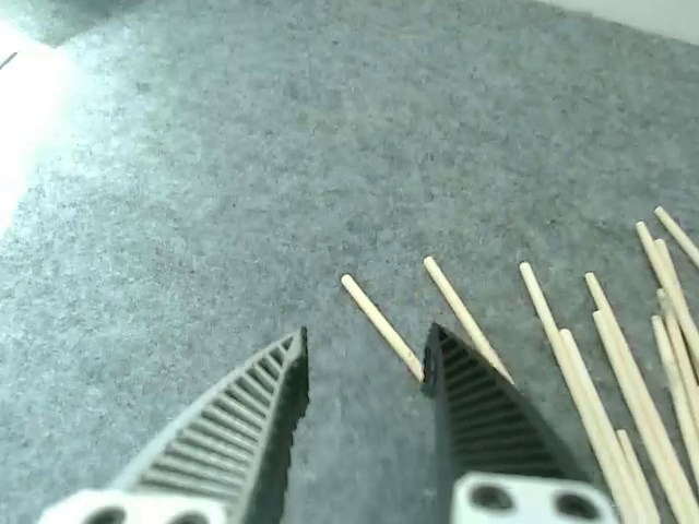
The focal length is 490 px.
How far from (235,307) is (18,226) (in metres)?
0.122

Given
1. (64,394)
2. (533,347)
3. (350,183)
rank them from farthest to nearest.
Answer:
1. (350,183)
2. (533,347)
3. (64,394)

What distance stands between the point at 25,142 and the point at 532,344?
0.296 meters

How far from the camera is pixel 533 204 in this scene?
286 mm

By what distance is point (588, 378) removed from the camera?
22.8 cm

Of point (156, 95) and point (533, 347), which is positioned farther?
point (156, 95)

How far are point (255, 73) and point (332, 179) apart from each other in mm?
103

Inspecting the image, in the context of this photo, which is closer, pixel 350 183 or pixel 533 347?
pixel 533 347

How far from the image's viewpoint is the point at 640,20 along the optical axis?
0.390 meters

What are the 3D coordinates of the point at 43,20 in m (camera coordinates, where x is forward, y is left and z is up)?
(0.341, 0.211, 0.169)

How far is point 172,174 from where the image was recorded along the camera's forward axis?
0.277 metres

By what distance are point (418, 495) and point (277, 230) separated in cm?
14.3

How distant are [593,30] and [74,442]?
43.6cm

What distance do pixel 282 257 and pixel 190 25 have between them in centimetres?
20.6

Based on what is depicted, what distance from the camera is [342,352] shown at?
0.751 ft

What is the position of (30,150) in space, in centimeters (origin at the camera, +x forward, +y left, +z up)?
(27.8, 17.9, 6.4)

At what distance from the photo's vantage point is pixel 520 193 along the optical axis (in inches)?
11.41

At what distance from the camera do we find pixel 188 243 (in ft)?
0.831

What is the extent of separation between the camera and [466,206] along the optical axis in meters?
0.281

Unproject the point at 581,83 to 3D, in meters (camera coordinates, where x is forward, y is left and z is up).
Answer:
(0.348, -0.165, 0.126)

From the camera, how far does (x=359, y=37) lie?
1.169 feet

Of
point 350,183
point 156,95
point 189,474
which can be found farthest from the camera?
point 156,95

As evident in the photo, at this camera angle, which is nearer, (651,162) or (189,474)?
(189,474)
